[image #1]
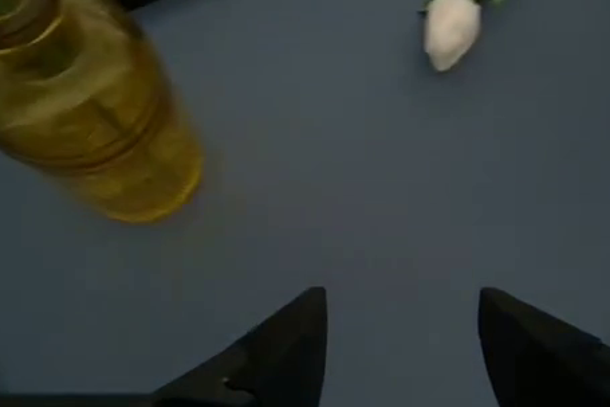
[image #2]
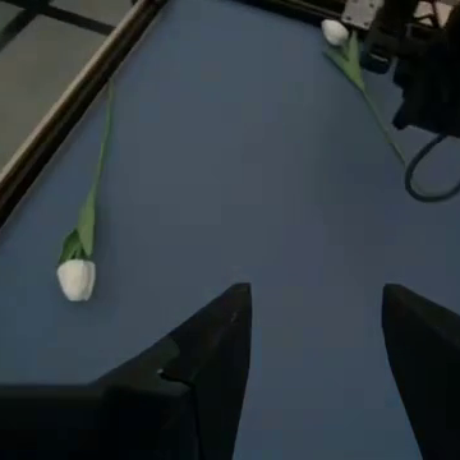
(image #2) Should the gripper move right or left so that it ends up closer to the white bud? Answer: left
